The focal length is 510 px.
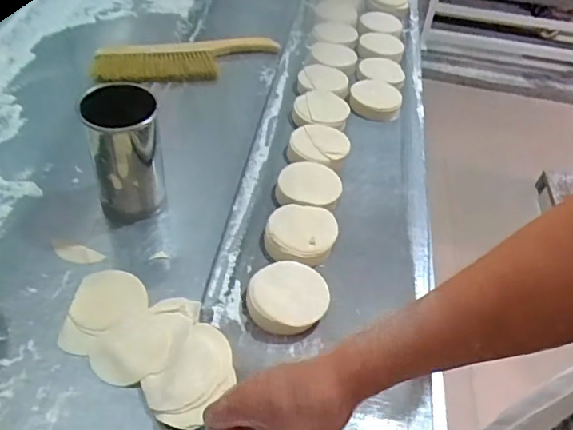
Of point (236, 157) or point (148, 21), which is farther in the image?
point (148, 21)

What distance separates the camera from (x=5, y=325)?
22.31 inches

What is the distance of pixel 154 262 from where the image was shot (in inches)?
25.63

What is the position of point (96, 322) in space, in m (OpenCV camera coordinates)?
(-0.214, 0.121, 0.576)

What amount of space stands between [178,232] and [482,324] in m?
0.44

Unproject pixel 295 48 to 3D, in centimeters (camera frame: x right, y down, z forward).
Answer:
(1.8, -33.2, 101.9)

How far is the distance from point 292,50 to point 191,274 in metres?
0.55

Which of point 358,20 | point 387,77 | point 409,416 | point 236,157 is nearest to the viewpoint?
point 409,416

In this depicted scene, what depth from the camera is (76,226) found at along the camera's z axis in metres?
0.67

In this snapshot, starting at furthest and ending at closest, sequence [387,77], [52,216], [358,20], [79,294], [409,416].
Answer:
1. [358,20]
2. [387,77]
3. [52,216]
4. [79,294]
5. [409,416]

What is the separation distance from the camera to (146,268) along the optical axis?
25.36 inches

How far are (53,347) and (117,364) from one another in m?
0.08

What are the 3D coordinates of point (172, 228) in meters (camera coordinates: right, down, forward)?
(-0.157, 0.019, 0.703)

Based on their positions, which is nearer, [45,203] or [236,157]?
[45,203]

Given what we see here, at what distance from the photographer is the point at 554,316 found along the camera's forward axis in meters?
0.37

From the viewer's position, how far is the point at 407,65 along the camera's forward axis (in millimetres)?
1006

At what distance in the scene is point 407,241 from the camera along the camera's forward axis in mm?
696

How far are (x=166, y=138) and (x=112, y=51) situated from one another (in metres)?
0.25

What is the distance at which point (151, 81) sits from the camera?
87.5 cm

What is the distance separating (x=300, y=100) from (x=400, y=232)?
0.30 metres

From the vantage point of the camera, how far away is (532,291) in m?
0.37

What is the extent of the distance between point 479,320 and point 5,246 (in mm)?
547

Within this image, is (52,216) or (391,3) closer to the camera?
(52,216)
